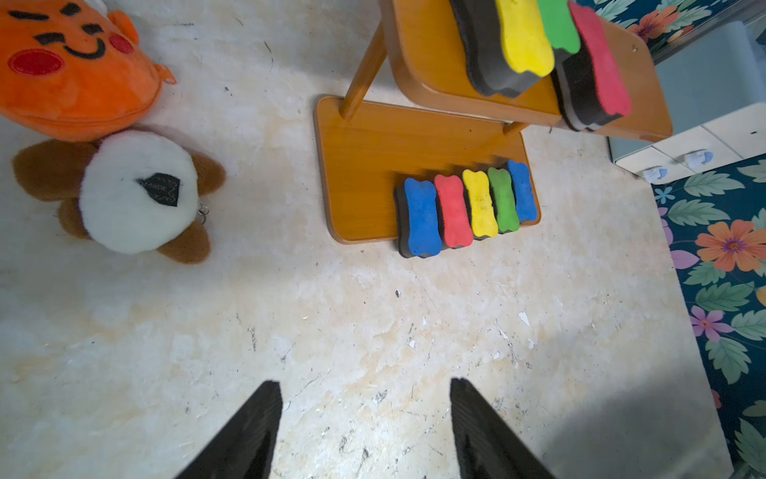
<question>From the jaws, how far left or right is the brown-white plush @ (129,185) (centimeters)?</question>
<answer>I'd say 14.3 cm to the left.</answer>
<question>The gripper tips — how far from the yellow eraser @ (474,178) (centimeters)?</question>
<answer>Roughly 25.5 cm.</answer>
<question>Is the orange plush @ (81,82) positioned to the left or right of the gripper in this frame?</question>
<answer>Confirmed: left.</answer>
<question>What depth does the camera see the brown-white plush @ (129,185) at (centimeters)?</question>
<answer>The camera is 15.8 cm from the brown-white plush @ (129,185).</answer>
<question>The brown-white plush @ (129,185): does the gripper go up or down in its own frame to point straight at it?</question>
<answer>In the gripper's own frame, the vertical direction toward the brown-white plush @ (129,185) is up.</answer>
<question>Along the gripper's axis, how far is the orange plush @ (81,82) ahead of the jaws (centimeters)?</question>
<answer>Around 10.4 cm to go.</answer>
